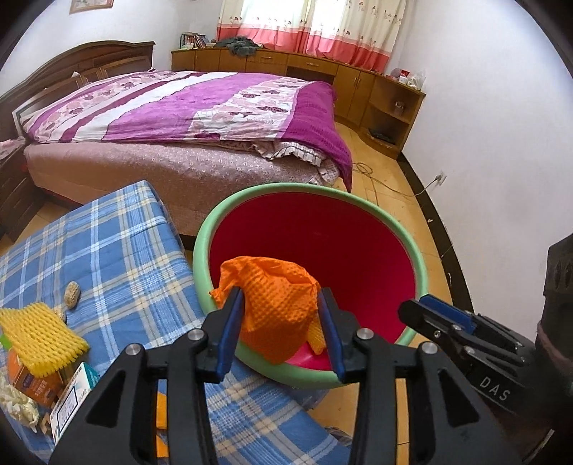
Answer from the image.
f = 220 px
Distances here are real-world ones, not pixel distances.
Straight-line distance, pixel [100, 246] to pixel [217, 314]?

Around 9.0 inches.

I'm trying to figure out if pixel [350, 392] or pixel [217, 314] is closer to the camera. Which?

Pixel [217, 314].

please estimate depth for pixel [100, 246]

Around 8.0 inches.

What's the distance from my viewpoint to pixel [249, 177]?

Around 21.6 inches.

